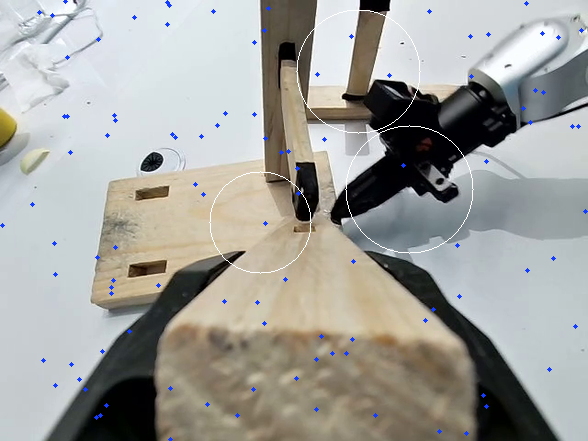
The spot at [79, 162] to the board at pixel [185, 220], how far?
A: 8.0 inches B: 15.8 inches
A
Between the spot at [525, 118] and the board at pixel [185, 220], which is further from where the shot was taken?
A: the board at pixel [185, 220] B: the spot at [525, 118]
A
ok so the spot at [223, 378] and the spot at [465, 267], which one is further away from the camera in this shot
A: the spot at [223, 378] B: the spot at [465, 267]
B
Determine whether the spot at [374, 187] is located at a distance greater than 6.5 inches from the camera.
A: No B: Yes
B
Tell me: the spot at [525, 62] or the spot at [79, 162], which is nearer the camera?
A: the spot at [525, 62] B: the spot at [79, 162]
A
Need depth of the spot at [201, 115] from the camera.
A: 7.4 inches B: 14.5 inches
B
